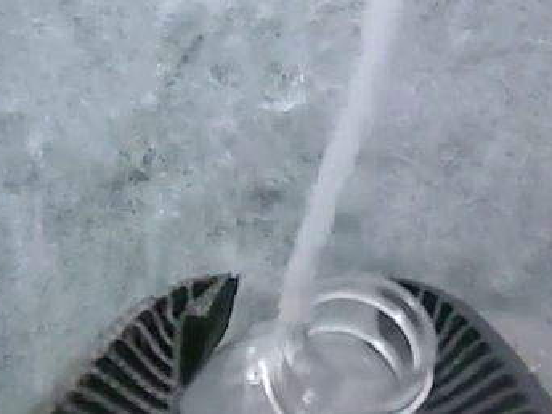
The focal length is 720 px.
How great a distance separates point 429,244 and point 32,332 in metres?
0.13

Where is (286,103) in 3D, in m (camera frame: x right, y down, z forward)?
(0.004, -0.038, 0.263)

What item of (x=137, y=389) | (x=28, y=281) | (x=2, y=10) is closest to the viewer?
(x=137, y=389)

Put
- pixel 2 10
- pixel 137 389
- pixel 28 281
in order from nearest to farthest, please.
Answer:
pixel 137 389 → pixel 28 281 → pixel 2 10

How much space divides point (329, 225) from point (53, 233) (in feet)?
0.29

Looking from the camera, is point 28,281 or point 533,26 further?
point 533,26

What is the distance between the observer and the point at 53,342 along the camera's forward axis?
8.93 inches

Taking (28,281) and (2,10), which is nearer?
(28,281)

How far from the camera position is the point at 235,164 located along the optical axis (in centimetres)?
25.2

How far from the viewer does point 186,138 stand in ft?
0.84

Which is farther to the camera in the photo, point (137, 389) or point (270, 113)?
point (270, 113)

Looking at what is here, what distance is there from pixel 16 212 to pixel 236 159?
0.07m

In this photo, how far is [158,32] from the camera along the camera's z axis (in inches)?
10.70

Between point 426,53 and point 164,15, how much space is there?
0.331ft

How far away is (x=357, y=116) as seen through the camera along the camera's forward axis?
10.30 inches

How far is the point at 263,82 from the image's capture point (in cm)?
26.6

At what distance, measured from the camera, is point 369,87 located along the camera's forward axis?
26.7 centimetres

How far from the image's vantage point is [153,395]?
102 millimetres

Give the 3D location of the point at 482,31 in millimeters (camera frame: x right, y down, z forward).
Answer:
(83, -71, 281)

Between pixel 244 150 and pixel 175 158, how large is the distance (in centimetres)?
2.4

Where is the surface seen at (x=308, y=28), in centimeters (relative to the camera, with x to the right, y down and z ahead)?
(1.3, -6.9, 27.6)

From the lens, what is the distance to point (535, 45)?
0.28m

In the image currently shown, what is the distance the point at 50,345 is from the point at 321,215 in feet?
0.30
